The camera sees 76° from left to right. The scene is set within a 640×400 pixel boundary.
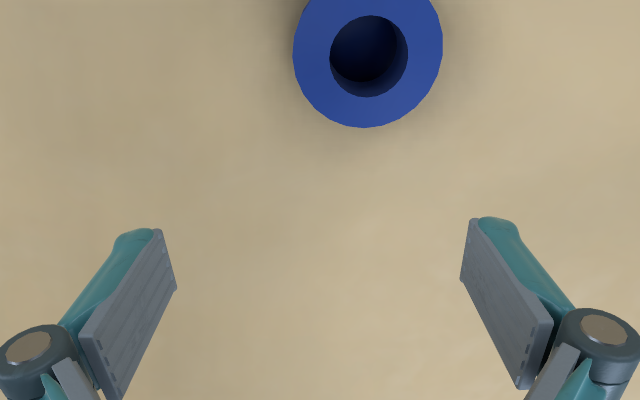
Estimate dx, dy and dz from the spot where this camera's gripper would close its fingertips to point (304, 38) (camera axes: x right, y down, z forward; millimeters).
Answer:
(-6, -90, 50)

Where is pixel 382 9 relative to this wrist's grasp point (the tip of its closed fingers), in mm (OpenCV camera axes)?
(28, -100, 42)

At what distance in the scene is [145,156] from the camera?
0.810ft

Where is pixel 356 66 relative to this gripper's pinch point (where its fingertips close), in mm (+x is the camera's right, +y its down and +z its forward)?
(21, -88, 82)

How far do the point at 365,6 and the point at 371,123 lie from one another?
5.4cm

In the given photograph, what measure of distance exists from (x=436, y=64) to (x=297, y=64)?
6.5 cm

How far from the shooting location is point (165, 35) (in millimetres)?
213

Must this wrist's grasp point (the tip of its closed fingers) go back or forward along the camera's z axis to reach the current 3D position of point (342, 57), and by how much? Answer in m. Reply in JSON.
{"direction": "forward", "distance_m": 0.079}

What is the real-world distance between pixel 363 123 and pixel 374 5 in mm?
54

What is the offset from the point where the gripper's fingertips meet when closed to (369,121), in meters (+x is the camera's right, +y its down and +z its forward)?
(0.026, -0.057, 0.069)

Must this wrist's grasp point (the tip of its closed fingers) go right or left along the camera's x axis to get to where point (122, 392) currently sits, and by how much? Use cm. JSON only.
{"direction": "left", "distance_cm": 4.8}

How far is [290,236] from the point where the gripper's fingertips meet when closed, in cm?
14.3

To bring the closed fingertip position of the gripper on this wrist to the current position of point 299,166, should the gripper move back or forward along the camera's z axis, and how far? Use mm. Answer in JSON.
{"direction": "forward", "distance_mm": 116}

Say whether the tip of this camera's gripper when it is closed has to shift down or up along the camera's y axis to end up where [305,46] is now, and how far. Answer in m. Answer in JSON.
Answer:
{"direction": "up", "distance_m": 0.087}

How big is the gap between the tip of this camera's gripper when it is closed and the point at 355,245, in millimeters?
148

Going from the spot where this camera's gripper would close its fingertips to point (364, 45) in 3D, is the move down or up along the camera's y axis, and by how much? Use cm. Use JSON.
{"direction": "up", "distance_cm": 9.7}

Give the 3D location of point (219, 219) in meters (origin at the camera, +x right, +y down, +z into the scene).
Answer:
(-0.066, 0.013, 0.269)

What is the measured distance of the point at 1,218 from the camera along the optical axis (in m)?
0.268

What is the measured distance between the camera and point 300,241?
0.914 ft

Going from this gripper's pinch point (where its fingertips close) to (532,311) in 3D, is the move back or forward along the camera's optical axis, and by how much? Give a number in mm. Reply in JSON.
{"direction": "back", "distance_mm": 42}
